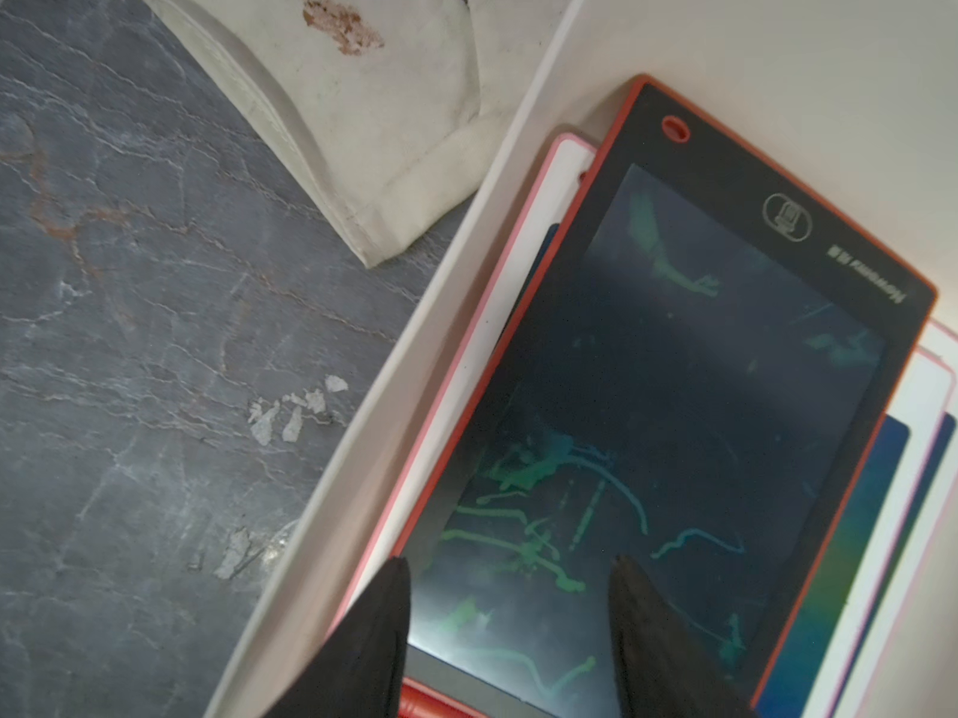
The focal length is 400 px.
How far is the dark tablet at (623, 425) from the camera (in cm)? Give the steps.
True size ≈ 14.3 cm
Edges: (491, 360), (832, 530)
Apparent size = sqrt((832 - 491)^2 + (530 - 360)^2) = 381 px
Depth = focal length * true size / apparent size = 400 * 14.3 / 381 = 15.0 cm
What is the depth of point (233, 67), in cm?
14.0
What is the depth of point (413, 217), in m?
0.150
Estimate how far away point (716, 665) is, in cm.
14.6
